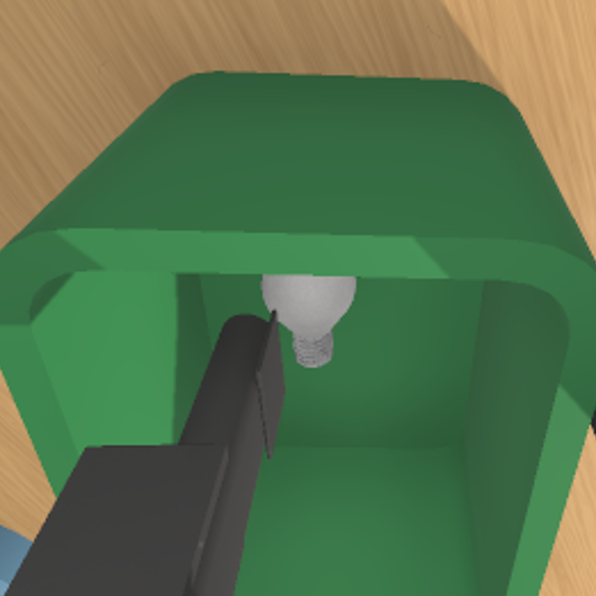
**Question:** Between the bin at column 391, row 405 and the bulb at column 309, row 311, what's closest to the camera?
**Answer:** the bulb

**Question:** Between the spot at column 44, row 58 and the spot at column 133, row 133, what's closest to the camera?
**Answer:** the spot at column 133, row 133

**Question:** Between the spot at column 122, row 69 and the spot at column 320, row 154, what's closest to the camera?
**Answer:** the spot at column 320, row 154

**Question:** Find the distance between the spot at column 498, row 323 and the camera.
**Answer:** approx. 14.8cm

